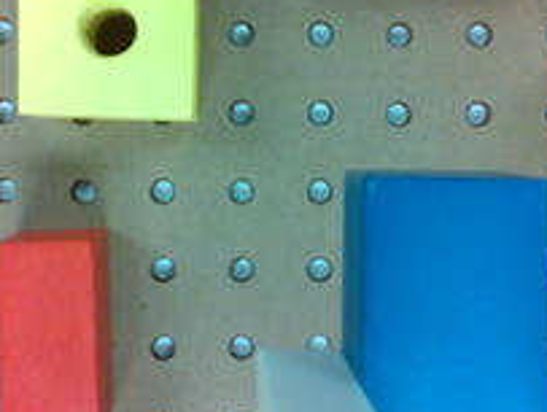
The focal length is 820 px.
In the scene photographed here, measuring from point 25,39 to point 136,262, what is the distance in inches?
3.13

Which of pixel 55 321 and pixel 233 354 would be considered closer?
pixel 55 321

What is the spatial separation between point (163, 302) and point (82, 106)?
0.237 ft

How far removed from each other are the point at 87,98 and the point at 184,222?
0.056 metres

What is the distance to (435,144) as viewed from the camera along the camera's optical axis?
10.52 inches

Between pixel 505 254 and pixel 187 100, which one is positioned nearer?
pixel 505 254

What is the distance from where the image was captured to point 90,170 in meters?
0.262

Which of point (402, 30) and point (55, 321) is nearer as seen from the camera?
point (55, 321)

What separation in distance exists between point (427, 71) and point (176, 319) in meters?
0.113

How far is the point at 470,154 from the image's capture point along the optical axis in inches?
10.56

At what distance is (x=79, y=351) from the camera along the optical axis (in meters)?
0.237

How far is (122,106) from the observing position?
23.1cm

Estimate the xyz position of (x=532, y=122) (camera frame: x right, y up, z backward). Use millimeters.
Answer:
(83, 27, -268)

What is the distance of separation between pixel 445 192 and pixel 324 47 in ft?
0.476

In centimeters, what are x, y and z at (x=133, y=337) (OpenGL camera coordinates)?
(-4.5, -4.2, -26.7)

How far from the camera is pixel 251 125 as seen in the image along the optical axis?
26.3 centimetres

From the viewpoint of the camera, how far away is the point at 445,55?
265mm

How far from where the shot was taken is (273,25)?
26.1cm

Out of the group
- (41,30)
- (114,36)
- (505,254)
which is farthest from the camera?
(114,36)

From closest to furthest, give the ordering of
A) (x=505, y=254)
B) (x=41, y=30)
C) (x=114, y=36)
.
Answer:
1. (x=505, y=254)
2. (x=41, y=30)
3. (x=114, y=36)

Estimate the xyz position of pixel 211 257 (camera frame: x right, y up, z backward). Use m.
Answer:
(-0.020, -0.016, -0.267)

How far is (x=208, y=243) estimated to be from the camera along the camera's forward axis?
26.6cm

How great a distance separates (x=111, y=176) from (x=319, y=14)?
84 mm
